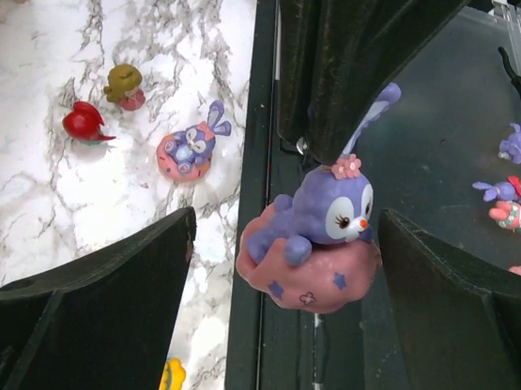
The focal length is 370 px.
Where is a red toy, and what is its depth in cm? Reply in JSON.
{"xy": [83, 123], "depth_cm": 36.6}
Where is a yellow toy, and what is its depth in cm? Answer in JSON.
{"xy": [174, 375], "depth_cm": 32.2}
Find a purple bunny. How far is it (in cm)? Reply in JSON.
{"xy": [512, 148], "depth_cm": 62.8}
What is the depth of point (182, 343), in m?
0.374
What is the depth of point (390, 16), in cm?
9.6
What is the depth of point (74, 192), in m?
0.385
